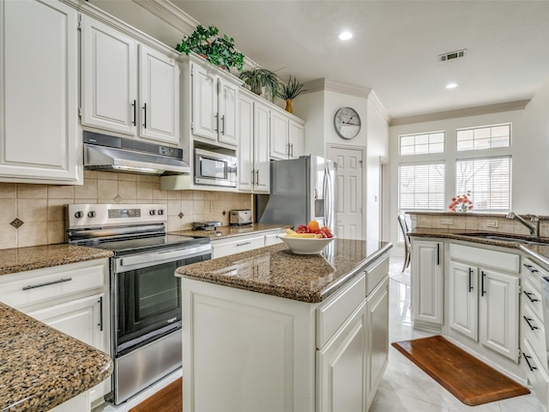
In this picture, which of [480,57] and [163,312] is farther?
[480,57]

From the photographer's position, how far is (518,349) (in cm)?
200

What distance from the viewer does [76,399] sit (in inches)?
20.0

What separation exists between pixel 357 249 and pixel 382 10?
2.43 meters

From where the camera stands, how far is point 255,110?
3.53 metres

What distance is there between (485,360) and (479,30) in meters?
3.24

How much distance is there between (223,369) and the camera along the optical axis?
3.81 ft

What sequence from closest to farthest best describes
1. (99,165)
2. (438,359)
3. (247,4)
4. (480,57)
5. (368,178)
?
(99,165), (438,359), (247,4), (480,57), (368,178)

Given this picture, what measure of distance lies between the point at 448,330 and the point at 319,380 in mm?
2209

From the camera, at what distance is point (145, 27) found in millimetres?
2627

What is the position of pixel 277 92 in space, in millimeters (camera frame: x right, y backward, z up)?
(46, -3912, 1491)

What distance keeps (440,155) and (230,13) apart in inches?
195

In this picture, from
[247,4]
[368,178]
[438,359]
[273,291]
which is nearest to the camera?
[273,291]

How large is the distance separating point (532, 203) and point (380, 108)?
3.11 meters

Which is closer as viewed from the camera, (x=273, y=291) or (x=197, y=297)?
(x=273, y=291)

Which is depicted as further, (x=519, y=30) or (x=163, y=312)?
(x=519, y=30)

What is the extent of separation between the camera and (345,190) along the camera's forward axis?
4.69 m

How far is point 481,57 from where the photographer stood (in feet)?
12.3

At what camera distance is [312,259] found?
4.80 ft

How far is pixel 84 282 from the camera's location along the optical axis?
165 cm

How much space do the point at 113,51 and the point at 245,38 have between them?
1.67 metres

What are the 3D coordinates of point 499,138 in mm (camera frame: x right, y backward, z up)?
(4181, -5471, 1248)

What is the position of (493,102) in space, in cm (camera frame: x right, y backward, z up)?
(399, -536, 189)
